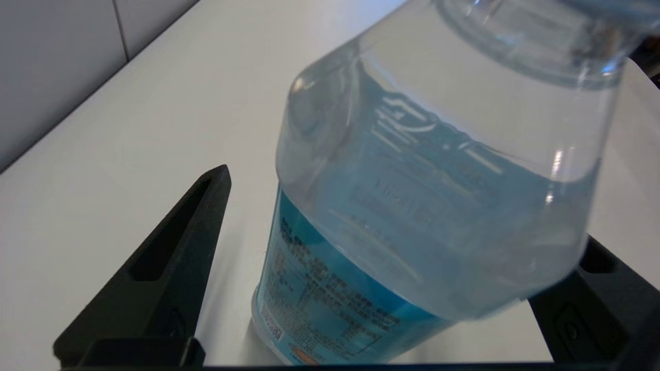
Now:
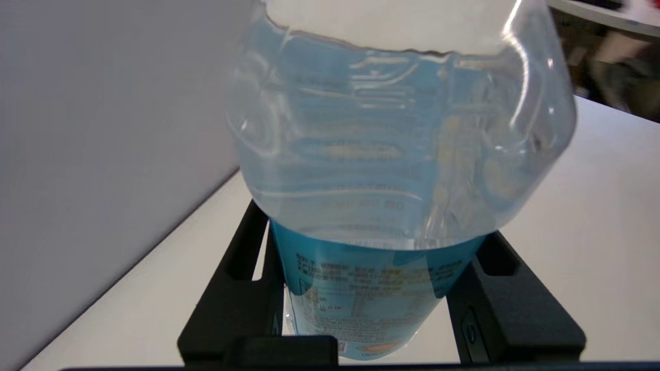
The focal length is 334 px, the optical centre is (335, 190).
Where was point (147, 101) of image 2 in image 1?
out of view
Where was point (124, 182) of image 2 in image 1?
out of view
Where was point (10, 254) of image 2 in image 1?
out of view
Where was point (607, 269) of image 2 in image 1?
[630, 203]
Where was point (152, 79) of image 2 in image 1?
out of view
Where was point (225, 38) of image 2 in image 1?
out of view
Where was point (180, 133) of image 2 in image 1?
out of view
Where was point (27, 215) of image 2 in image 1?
out of view
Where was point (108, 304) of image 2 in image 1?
out of view
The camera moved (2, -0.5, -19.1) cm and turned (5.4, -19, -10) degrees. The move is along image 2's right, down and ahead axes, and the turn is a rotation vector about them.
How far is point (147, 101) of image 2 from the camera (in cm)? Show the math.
Match in image 1: out of view, so can't triangulate
Depth by eye ≈ 25.6 cm
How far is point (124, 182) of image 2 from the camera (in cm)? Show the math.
Match in image 1: out of view, so can't triangulate
Depth by eye ≈ 27.3 cm
